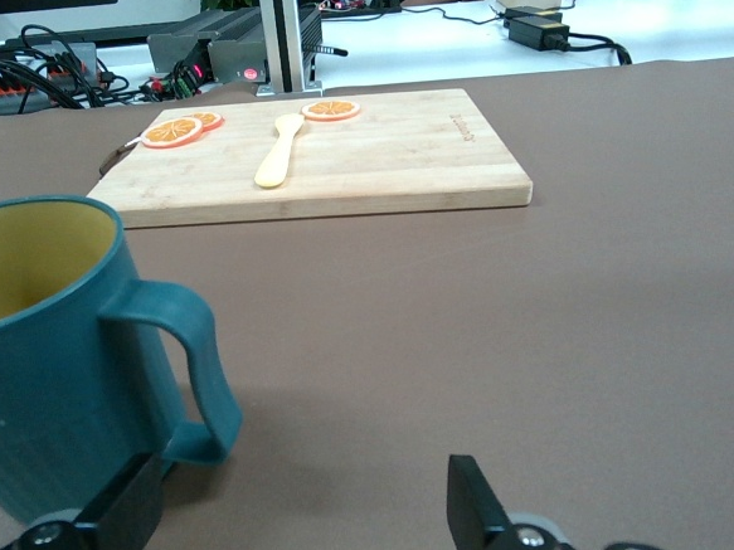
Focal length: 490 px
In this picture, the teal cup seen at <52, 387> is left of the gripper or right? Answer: Looks like left.
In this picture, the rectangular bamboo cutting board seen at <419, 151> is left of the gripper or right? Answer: Looks like right.
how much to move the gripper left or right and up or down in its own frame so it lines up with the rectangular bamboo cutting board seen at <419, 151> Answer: The gripper should go 7.8 cm to the right and 16.0 cm up.
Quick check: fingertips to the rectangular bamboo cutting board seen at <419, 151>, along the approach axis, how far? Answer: About 24.4 cm along the axis.
